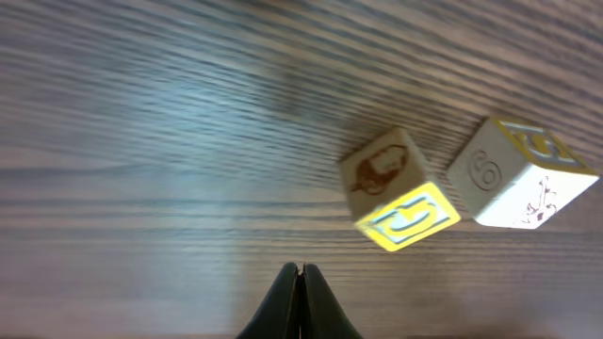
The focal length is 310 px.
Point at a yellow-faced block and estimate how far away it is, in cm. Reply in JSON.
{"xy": [400, 206], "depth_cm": 10.3}
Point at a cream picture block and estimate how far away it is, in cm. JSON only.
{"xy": [518, 174], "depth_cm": 10.2}
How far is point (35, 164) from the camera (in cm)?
11.1
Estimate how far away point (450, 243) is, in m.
0.184
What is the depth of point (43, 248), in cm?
14.6
